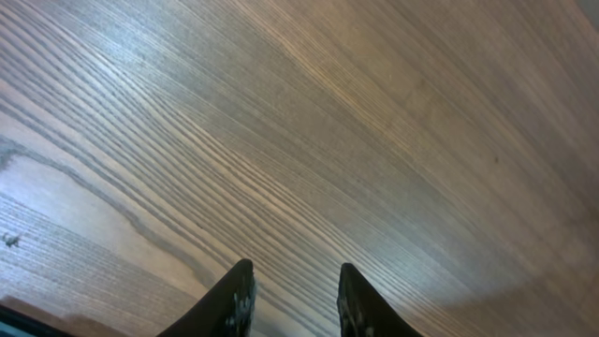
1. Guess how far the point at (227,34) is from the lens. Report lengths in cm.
I'd estimate 31.8 cm.
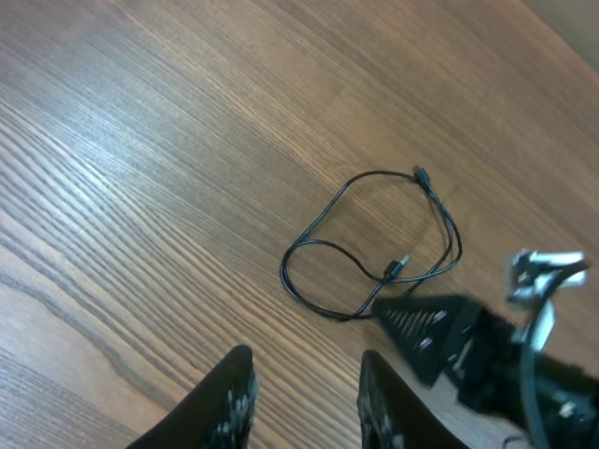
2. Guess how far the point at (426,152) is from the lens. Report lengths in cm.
I'd estimate 44.2 cm.
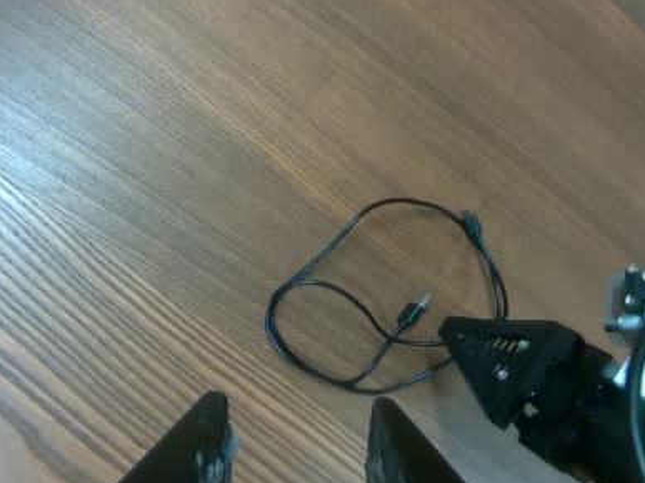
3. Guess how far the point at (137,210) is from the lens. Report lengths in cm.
I'd estimate 36.3 cm.
